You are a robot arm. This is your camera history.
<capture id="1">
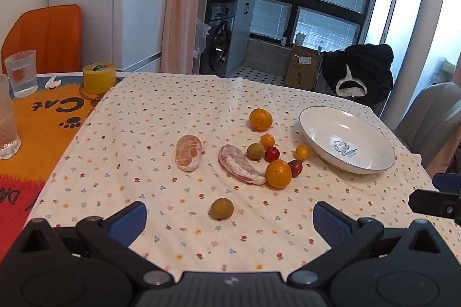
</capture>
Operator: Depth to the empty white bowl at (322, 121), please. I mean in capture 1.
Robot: about 51.3 cm
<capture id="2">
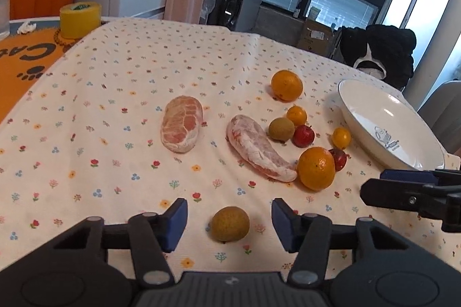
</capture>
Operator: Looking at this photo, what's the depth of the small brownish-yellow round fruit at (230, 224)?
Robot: about 16.8 cm
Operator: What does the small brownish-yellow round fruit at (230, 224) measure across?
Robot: about 3.0 cm
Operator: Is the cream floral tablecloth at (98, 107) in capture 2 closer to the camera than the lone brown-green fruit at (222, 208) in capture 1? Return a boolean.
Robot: true
